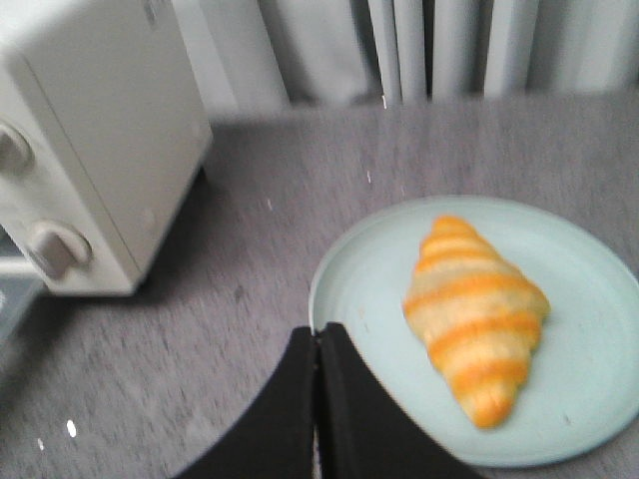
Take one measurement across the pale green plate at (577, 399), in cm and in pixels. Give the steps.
True size: about 20.3 cm
Edge pixels: (378, 212), (617, 432)
Size in pixels = sqrt((617 - 378)^2 + (432 - 212)^2) = 325 px
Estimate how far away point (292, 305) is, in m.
0.349
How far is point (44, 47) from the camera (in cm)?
24.8
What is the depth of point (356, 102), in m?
0.574
